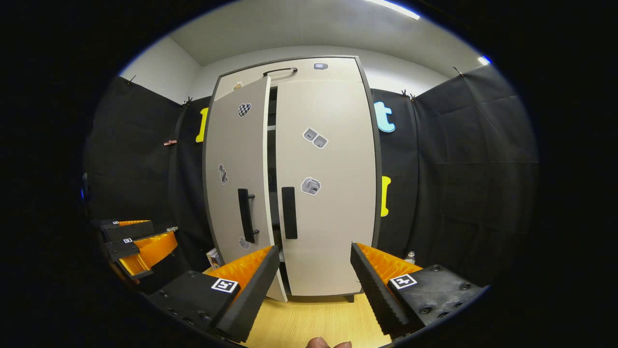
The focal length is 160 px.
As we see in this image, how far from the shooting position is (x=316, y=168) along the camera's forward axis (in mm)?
374

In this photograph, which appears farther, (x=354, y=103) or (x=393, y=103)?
(x=393, y=103)

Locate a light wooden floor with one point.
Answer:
[314, 316]

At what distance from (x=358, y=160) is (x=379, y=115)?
33.83 inches

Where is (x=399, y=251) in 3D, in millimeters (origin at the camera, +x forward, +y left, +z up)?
(989, -740, -689)

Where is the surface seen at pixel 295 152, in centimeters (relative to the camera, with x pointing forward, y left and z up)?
(37.2, 3.4, 7.0)

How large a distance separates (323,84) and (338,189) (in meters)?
0.345

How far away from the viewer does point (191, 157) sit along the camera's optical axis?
1005mm

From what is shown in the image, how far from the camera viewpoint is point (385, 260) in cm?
9.4

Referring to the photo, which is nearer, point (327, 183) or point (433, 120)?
point (327, 183)

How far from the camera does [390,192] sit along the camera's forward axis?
0.986 metres

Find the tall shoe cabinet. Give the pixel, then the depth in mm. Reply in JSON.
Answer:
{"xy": [294, 72], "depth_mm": 391}

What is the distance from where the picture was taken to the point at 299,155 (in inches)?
14.65

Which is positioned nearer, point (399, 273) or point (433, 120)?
point (399, 273)

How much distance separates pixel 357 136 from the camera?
1.230 feet

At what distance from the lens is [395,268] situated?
8.1 centimetres

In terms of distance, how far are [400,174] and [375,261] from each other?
107.9 cm

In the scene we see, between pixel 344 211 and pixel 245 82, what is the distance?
0.570 m

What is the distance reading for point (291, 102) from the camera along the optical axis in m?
0.373
